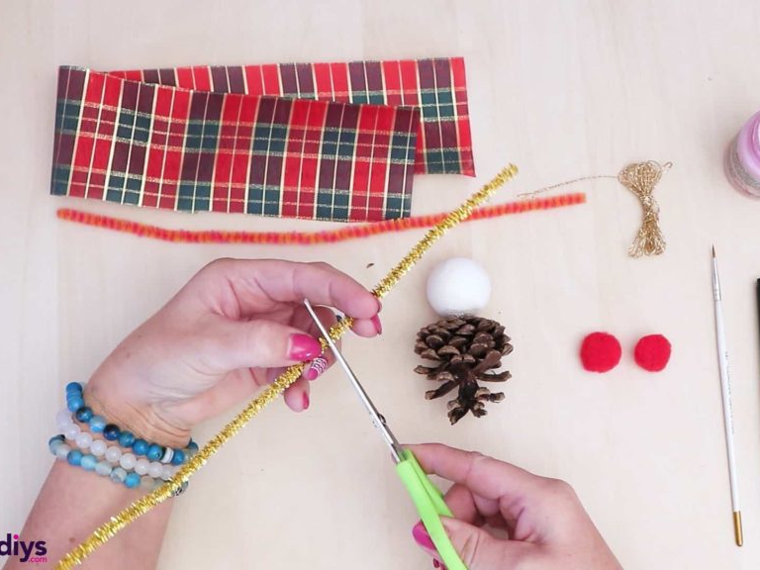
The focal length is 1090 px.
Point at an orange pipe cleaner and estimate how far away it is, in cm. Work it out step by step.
Pixel: (311, 237)
Endpoints: (59, 217), (583, 201)
Apparent size = √((583 − 59)² + (217 − 201)²) = 524 px
Real size ≈ 28.4 cm
Depth = focal length × real size ÷ apparent size = 1090 × 28.4 ÷ 524 = 59.1 cm
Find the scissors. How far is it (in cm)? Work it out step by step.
Pixel: (403, 464)
Endpoints: (307, 300), (463, 568)
Apparent size = √((463 − 307)² + (568 − 300)²) = 310 px
Real size ≈ 14.0 cm
Depth = focal length × real size ÷ apparent size = 1090 × 14.0 ÷ 310 = 49.2 cm
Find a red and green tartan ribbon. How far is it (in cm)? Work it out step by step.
Pixel: (261, 137)
Endpoints: (54, 140), (468, 131)
Apparent size = √((468 − 54)² + (140 − 131)²) = 414 px
Real size ≈ 22.6 cm
Depth = focal length × real size ÷ apparent size = 1090 × 22.6 ÷ 414 = 59.5 cm
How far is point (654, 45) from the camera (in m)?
0.60
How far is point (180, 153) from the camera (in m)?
0.59
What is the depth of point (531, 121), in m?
0.60
